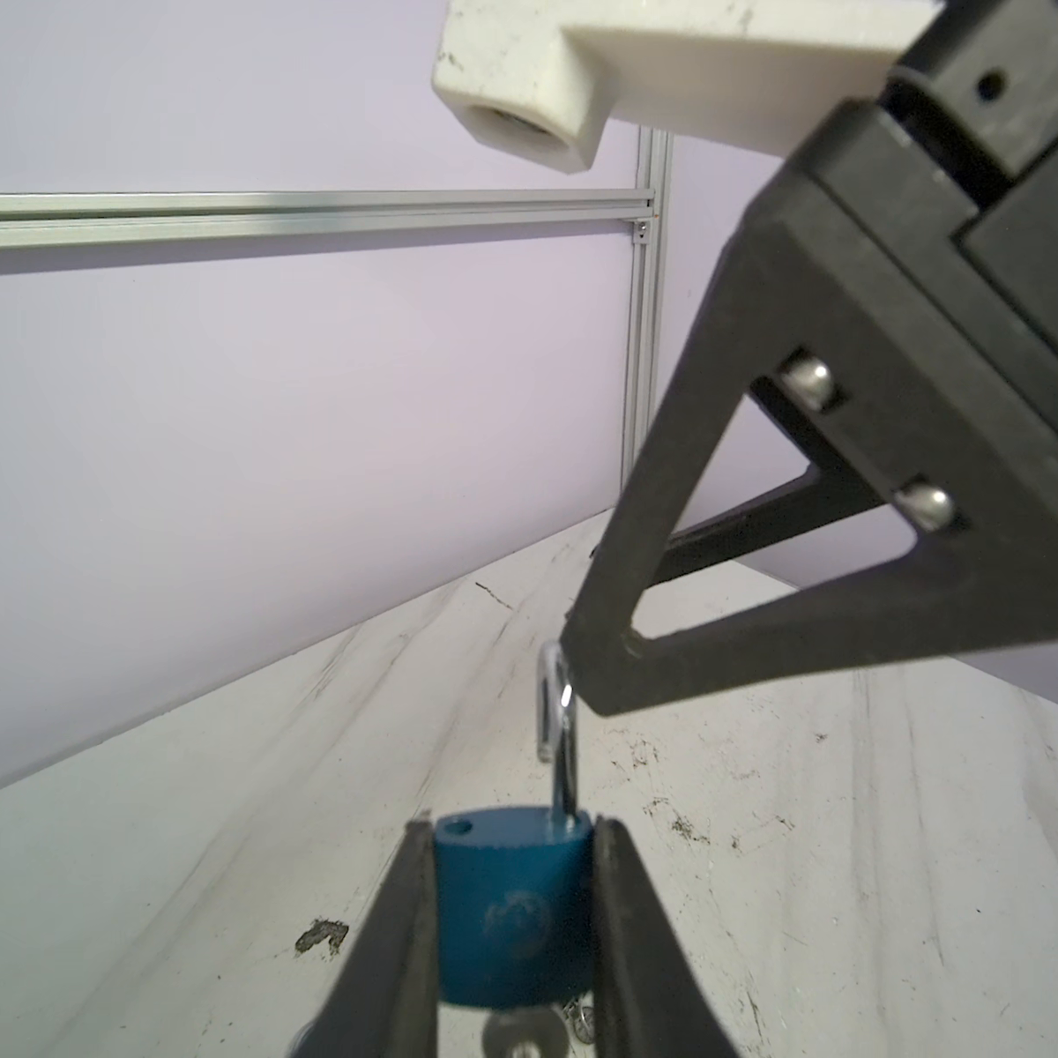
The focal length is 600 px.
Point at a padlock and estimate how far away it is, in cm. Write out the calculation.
Position in the image: (513, 857)
Edges: (435, 826), (592, 826)
Size in the image = 592 - 435 = 157 px
Physical size ≈ 2.4 cm
Depth = focal length × physical size / size in the image = 600 × 2.4 / 157 = 9.2 cm
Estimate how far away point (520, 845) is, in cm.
8.7
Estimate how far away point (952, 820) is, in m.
0.43
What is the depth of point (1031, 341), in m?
0.07
